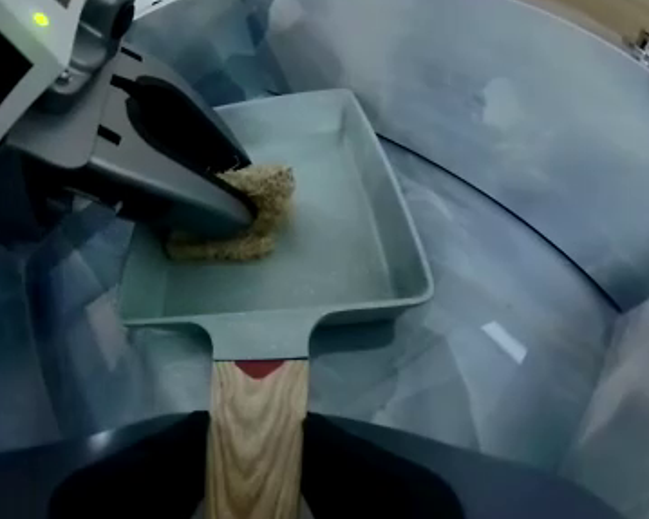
Out of pixel (156, 393) and pixel (268, 239), the one further from the camera is pixel (268, 239).
From the camera, pixel (369, 210) is more distant than pixel (122, 396) by 3 inches.
Pixel (263, 277) is farther from the camera than pixel (268, 402) by 3 inches.
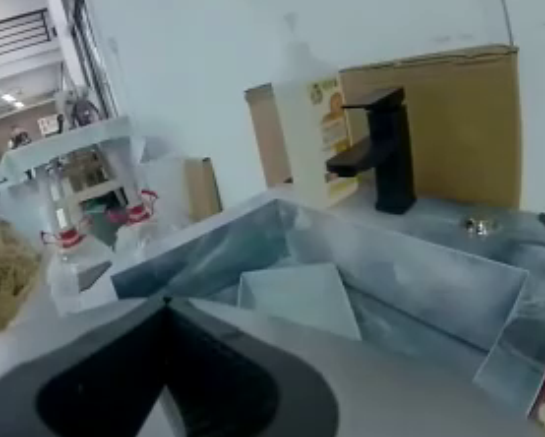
Out of pixel (18, 87) and pixel (239, 52), the one further from the camera is pixel (18, 87).
From the camera, pixel (95, 113) is more distant than pixel (180, 44) by 102 inches.
Pixel (144, 154) is farther from the camera than pixel (274, 174) by 15 inches.
